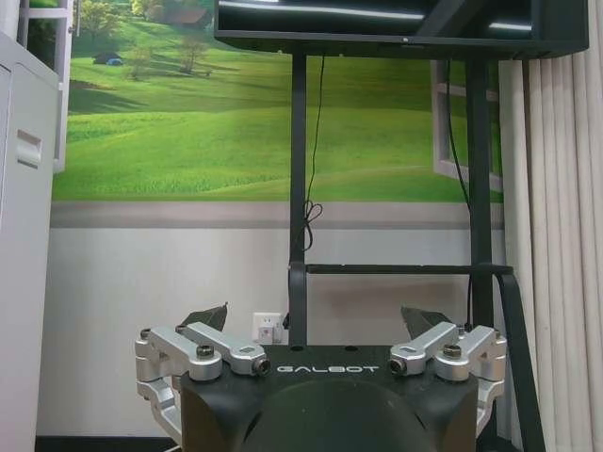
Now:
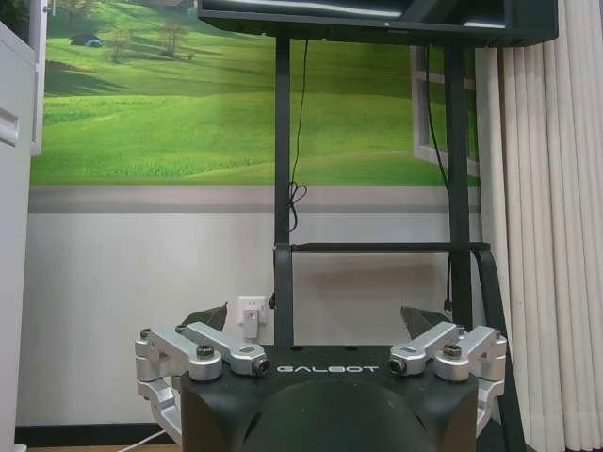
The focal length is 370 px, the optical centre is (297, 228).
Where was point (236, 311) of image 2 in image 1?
[252, 328]
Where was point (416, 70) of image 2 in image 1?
[437, 83]
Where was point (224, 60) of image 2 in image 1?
[241, 76]
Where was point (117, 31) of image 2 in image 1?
[137, 49]
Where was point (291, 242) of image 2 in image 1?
[306, 262]
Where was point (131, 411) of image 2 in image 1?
[147, 425]
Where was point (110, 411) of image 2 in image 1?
[127, 425]
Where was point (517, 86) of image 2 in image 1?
[544, 99]
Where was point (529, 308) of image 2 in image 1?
[556, 332]
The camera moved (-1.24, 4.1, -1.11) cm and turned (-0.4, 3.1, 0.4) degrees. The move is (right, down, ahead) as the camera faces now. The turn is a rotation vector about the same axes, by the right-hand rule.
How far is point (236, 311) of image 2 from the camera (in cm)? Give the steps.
Match in image 1: (252, 328)
Lens distortion: small
Corrected for the turn = (252, 328) rotated by (0.4, -3.1, -0.4) degrees = (232, 326)
Disparity in y = 326 - 311 = 15 px
Pixels from centre = 326 - 228 = 98 px
Depth = (focal length × move down - pixels from centre × move ahead) / disparity = (370 × 4.1 - 98 × (-1.11)) / 15 = (1517 - (-108.78)) / 15 = 1625.78 / 15 = 108.4 cm
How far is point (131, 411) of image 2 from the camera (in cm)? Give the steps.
Match in image 1: (147, 425)
Lens distortion: small
Corrected for the turn = (147, 425) rotated by (0.4, -3.1, -0.4) degrees = (125, 427)
Disparity in y = 427 - 411 = 16 px
Pixels from centre = 427 - 228 = 199 px
Depth = (focal length × move down - pixels from centre × move ahead) / disparity = (370 × 4.1 - 199 × (-1.11)) / 16 = (1517 - (-220.89)) / 16 = 1737.89 / 16 = 108.6 cm
